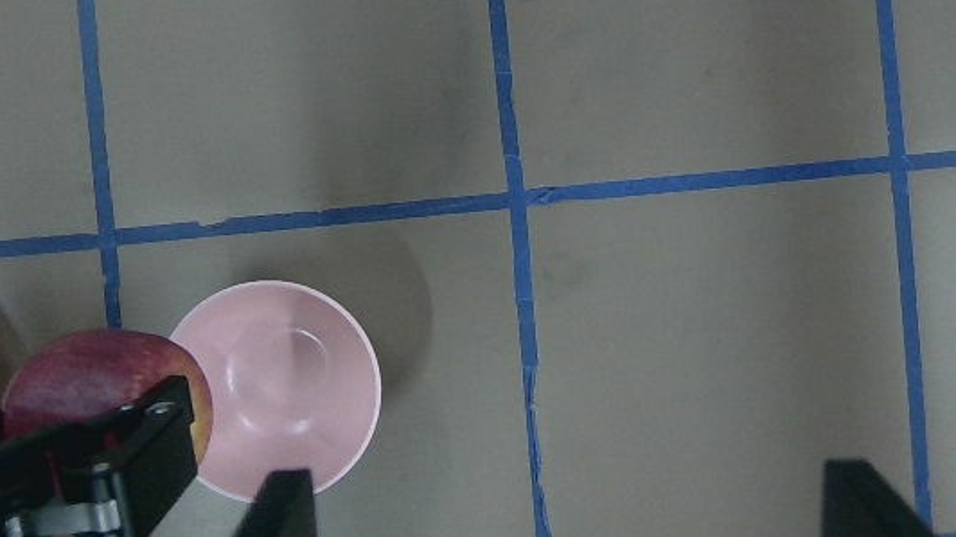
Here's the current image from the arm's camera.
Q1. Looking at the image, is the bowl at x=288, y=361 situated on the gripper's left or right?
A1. Hmm, left.

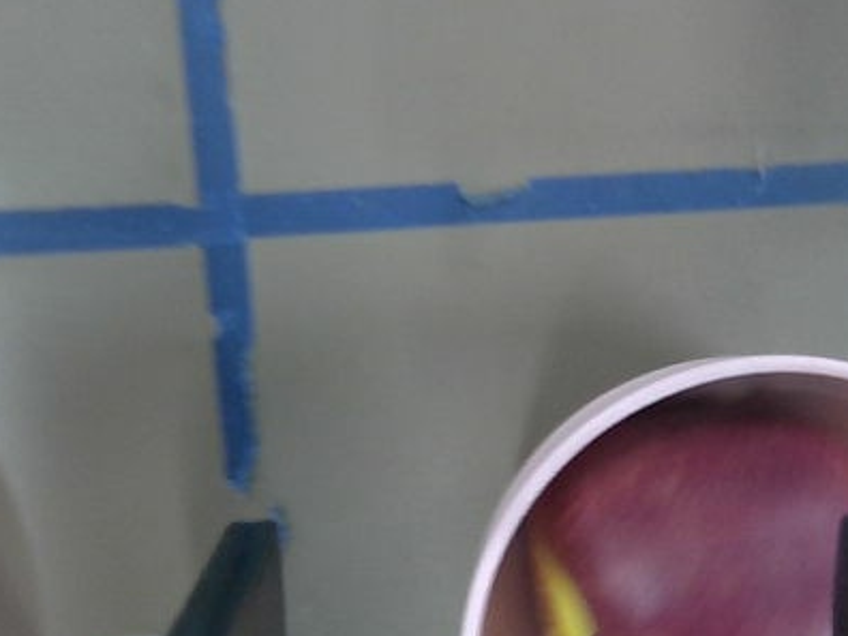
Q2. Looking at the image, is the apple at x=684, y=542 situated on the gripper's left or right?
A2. Hmm, right.

